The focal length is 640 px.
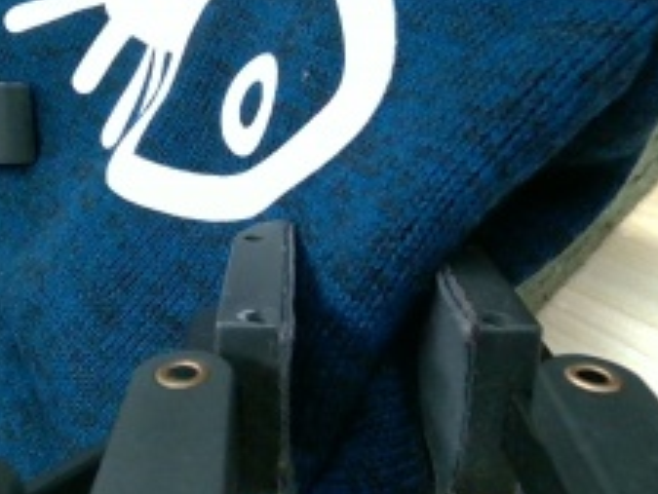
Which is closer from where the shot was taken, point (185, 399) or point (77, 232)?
point (185, 399)

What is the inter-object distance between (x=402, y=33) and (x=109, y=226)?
0.072 m

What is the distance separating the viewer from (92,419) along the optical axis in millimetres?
109

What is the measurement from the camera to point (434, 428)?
0.278 ft

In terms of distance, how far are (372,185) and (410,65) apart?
0.018 meters

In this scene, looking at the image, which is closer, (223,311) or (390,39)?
(223,311)

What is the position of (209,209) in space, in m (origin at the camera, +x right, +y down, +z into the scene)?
(-0.021, -0.007, 0.108)

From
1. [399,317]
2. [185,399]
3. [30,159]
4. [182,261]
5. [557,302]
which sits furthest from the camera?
[557,302]

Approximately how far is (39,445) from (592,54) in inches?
4.62

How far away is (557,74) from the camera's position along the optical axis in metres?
0.078

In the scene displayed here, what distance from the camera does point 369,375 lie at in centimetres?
8.5

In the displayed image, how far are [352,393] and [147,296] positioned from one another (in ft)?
0.146

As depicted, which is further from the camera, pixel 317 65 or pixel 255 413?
pixel 317 65

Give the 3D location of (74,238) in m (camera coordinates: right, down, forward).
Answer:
(-0.056, -0.002, 0.136)

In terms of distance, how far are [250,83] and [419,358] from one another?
57 mm

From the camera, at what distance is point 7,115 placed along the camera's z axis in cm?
18.1

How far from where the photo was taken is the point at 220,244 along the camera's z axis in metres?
0.103

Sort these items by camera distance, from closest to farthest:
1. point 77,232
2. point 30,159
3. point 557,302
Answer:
point 77,232 < point 30,159 < point 557,302

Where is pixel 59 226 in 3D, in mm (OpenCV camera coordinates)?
(-67, -5, 153)

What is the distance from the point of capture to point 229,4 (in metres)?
0.130

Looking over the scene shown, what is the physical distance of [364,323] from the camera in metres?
0.083

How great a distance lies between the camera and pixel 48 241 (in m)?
0.153

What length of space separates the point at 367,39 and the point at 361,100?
0.035ft
